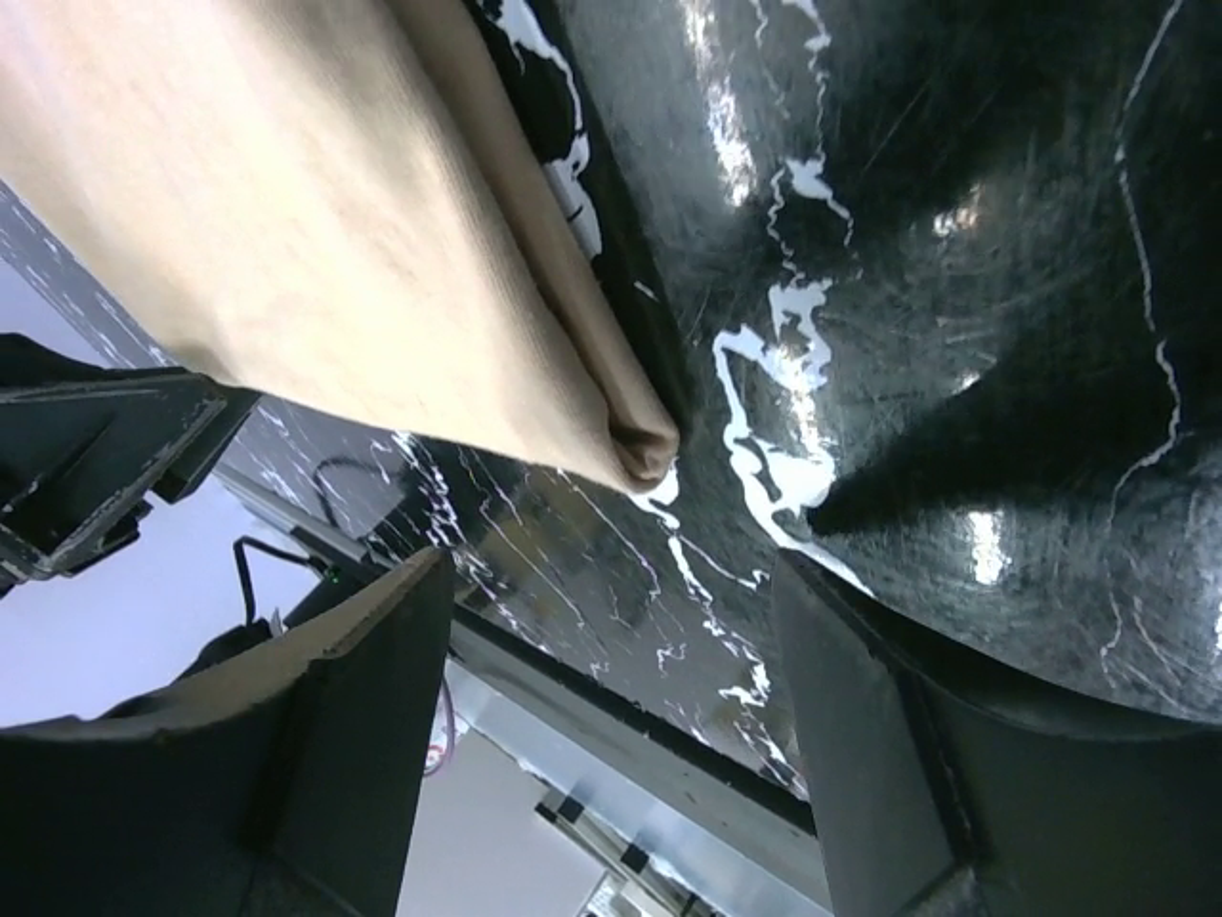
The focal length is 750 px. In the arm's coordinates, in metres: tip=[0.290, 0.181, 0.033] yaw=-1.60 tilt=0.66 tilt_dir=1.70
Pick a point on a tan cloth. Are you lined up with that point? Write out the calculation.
Tan cloth: pixel (218, 170)
Spot straight below the gripper: (686, 474)
Gap right in the picture ~ -0.110 m
Gap up in the picture ~ 0.041 m
Picture right, in the arm's axes = (cos(yaw), sin(yaw)) = (cos(-1.60), sin(-1.60)) = (-0.029, -1.000)
Picture up, in the arm's axes = (-sin(yaw), cos(yaw)) = (1.000, -0.029)
Move = gap right * picture right + gap up * picture up = -0.110 * (-0.029, -1.000) + 0.041 * (1.000, -0.029) = (0.044, 0.109) m
New position = tip + move = (0.290, 0.181) + (0.044, 0.109) = (0.334, 0.290) m
Length of the move = sqrt(0.044**2 + 0.109**2) = 0.118 m
Lined up (within 0.02 m)? 0.118 >= 0.02, so no
